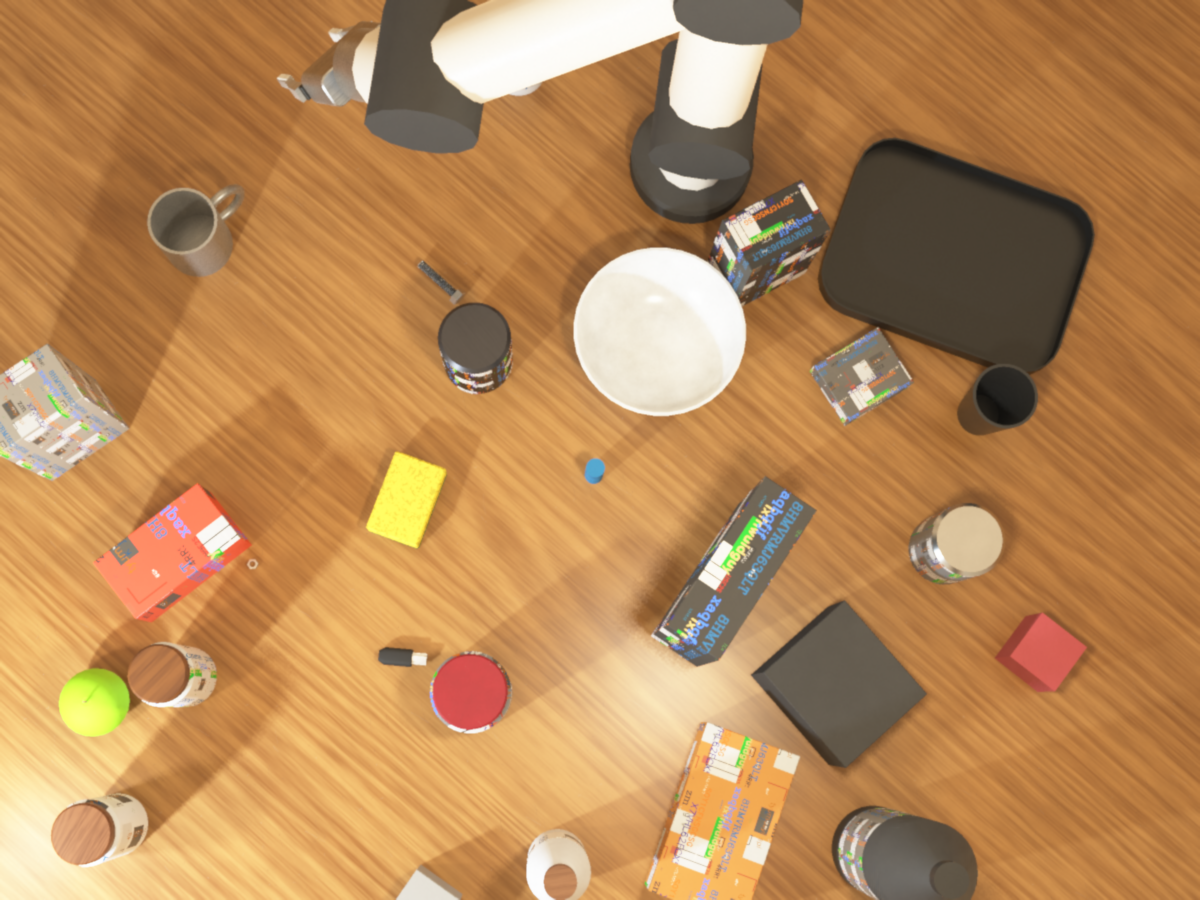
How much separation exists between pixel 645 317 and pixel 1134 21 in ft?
2.162

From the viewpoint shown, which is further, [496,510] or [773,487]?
[496,510]

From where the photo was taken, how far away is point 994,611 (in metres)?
1.676

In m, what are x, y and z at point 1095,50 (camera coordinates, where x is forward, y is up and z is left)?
(1.786, 0.451, -0.559)

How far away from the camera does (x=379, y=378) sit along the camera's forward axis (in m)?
1.692

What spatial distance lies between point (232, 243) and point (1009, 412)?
33.52 inches

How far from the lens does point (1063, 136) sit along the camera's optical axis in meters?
1.767

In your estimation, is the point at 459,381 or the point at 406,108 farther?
the point at 459,381

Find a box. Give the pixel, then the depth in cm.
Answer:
(734, 573), 146.4 cm

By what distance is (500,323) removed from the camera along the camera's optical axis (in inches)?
62.76

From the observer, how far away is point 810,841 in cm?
163.0

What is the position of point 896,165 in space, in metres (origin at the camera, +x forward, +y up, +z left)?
(1.751, 0.315, -0.328)

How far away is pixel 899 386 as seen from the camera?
168.2cm

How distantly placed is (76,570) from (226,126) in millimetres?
506

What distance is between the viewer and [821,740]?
1555mm

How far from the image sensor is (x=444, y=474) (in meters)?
1.653

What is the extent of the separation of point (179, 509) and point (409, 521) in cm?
23.1
